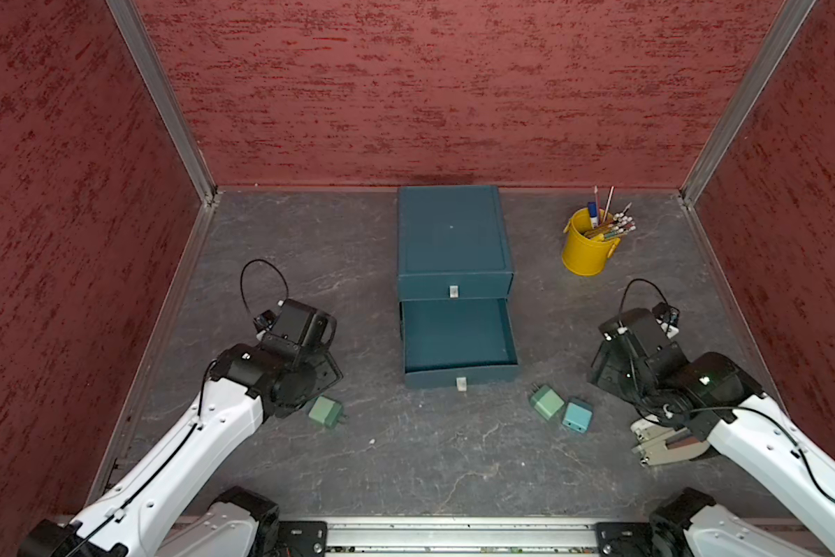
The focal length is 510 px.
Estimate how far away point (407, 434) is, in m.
0.868
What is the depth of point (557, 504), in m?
0.801
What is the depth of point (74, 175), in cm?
80.6
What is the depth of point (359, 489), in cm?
81.3
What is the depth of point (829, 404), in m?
0.851
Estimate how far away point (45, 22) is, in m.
0.740
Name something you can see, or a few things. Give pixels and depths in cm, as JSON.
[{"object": "cyan blue plug", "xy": [578, 417], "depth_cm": 86.7}, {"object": "upper teal drawer", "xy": [425, 285], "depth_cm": 82.8}, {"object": "yellow pen cup", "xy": [585, 256], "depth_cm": 103.9}, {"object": "pens in cup", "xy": [612, 223], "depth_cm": 95.1}, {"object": "dark teal drawer cabinet", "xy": [460, 290], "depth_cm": 83.1}, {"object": "dark green plug", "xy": [325, 410], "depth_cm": 86.8}]
